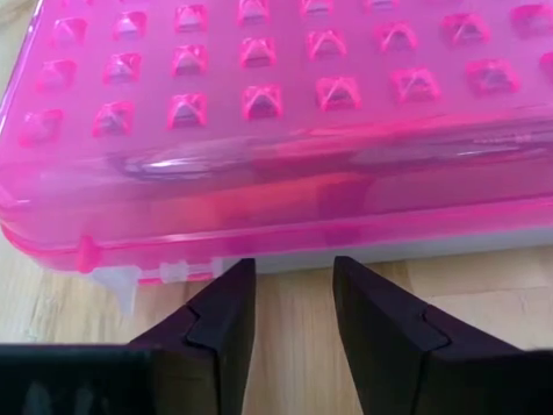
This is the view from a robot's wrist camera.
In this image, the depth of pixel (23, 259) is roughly 13.8 cm.
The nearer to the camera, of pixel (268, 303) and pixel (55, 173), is pixel (55, 173).
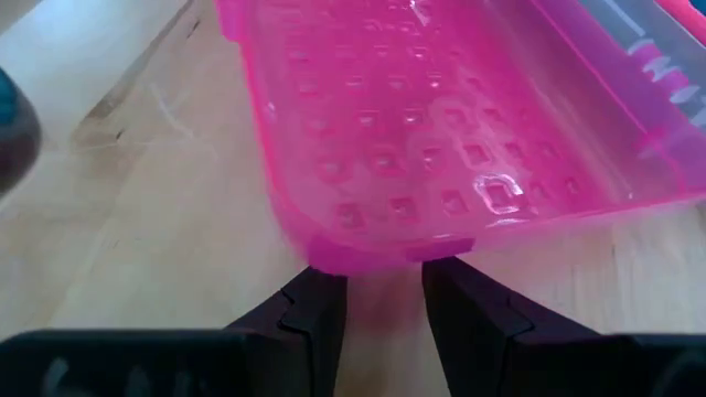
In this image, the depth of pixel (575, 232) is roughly 13.3 cm.
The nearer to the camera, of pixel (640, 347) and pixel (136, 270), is pixel (640, 347).
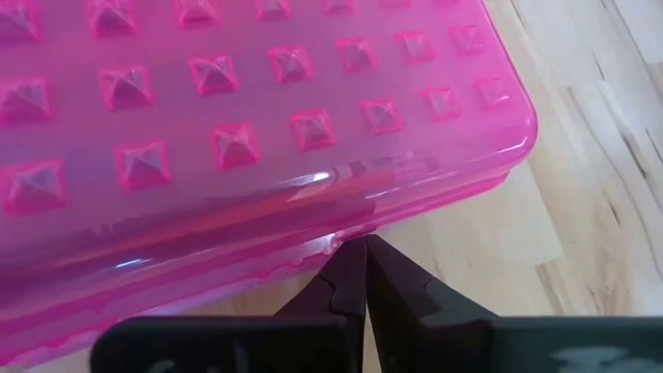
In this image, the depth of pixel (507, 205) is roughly 16.3 cm.
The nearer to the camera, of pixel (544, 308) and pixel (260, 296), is pixel (260, 296).
